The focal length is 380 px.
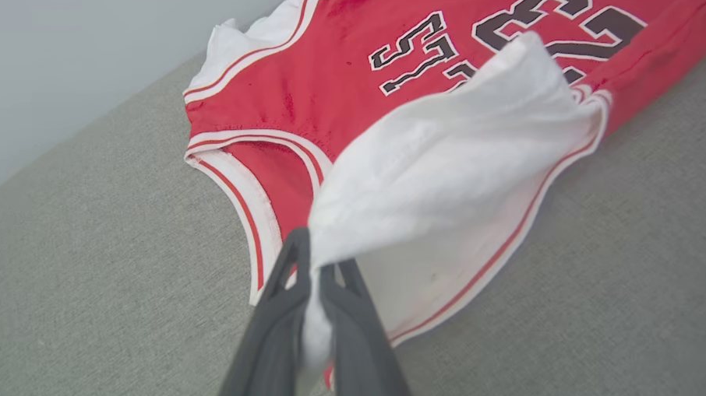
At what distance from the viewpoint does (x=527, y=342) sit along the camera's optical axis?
7.20 inches

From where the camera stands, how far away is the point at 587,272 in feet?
0.636

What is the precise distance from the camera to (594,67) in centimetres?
24.9

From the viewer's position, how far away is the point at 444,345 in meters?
0.188

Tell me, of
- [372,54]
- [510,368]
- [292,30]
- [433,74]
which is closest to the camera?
[510,368]

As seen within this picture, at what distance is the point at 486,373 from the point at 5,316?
33.4 centimetres

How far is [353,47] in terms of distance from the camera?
12.54 inches

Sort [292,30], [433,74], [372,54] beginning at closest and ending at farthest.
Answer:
[433,74] → [372,54] → [292,30]

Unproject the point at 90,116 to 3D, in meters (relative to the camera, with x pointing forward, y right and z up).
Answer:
(0.545, -0.389, 0.122)

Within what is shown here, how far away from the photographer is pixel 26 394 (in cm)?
21.9

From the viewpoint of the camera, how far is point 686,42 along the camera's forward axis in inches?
9.09

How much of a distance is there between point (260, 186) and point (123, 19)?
413mm

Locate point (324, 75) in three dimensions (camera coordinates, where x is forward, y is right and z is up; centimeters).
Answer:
(30.7, -2.3, 9.8)

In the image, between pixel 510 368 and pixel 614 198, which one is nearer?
pixel 510 368

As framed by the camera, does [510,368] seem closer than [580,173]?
Yes

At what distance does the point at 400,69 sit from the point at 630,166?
0.520ft

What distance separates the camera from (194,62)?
0.428m

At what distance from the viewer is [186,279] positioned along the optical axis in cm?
23.5

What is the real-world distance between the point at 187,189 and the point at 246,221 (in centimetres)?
6.8

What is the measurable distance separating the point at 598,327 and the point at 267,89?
0.272 meters

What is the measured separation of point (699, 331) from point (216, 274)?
25.1 cm

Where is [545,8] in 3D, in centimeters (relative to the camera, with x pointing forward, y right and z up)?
(28.7, 13.9, 13.8)

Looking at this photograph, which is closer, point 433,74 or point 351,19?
point 433,74
